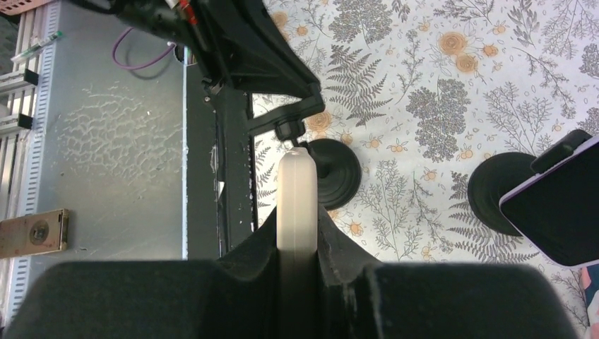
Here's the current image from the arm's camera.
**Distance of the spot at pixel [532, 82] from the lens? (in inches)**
17.0 inches

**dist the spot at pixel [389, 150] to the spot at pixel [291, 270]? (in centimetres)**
40.1 centimetres

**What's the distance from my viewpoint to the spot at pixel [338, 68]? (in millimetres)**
509 millimetres

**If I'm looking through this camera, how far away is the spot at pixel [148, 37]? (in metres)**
0.626 metres

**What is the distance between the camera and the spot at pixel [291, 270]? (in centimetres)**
8.8 centimetres

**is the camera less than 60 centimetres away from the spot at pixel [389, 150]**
Yes

